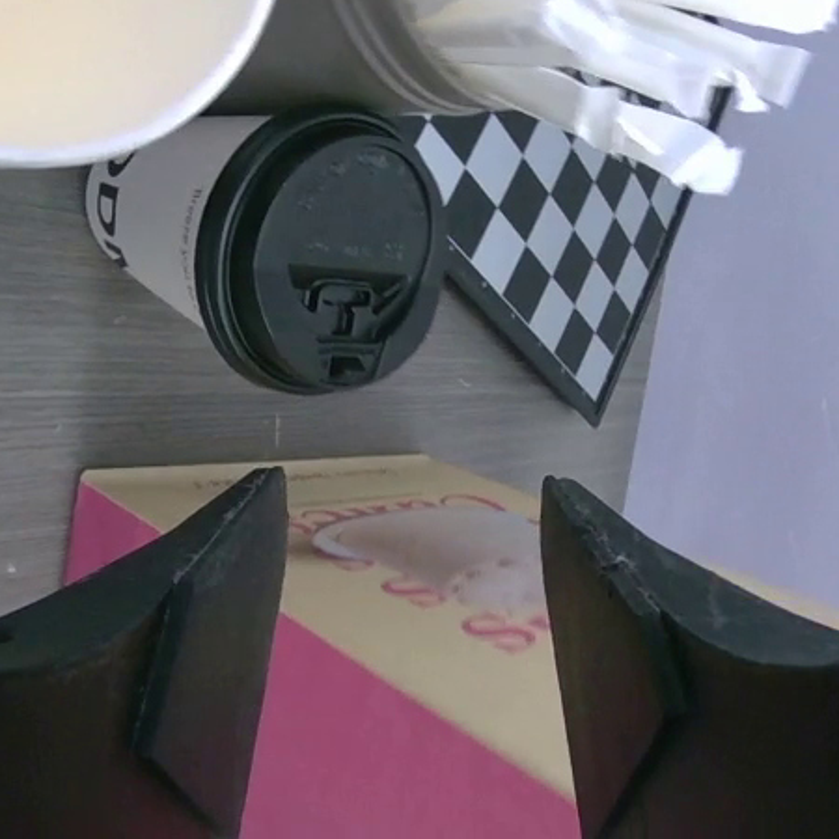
the checkerboard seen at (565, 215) L-R distance from jaws (cm; use signs: + is right): 9.0
the cup seen at (269, 219) depth (cm): 21.6
end effector lateral offset to the cup seen at (269, 219) (cm; use signs: + is right): -3.9
